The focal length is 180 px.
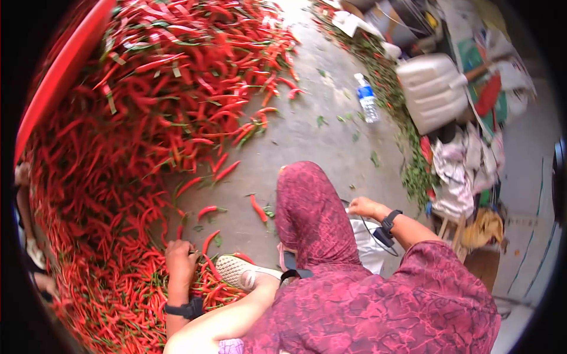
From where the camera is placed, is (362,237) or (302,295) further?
(362,237)

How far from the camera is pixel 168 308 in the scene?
269mm

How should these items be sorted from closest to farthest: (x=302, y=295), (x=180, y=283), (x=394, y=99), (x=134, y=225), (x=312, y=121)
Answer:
(x=302, y=295), (x=180, y=283), (x=134, y=225), (x=312, y=121), (x=394, y=99)

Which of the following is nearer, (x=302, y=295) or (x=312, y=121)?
(x=302, y=295)

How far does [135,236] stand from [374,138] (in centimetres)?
93.1

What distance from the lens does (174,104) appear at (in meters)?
0.310

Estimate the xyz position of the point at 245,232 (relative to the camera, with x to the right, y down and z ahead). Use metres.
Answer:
(-0.126, 0.142, 0.495)

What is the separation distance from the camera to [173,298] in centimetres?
28.3

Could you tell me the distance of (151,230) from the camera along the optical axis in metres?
0.379

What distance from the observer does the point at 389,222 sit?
0.406m

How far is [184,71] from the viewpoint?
0.273 metres

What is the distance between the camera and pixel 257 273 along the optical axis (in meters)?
0.463

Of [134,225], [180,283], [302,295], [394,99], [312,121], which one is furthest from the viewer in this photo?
[394,99]

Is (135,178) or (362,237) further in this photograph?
(362,237)

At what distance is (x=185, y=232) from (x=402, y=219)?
0.574m

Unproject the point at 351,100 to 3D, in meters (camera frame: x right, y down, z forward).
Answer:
(0.239, -0.319, 0.627)

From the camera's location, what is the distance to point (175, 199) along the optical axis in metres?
0.419

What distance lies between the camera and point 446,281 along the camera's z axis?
13.1cm

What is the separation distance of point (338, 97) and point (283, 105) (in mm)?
235

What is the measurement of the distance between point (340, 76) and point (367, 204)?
1.640ft

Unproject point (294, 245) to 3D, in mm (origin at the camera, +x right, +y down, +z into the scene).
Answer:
(12, 163, 455)

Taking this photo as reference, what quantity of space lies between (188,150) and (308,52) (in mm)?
548

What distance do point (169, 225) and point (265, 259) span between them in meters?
0.305
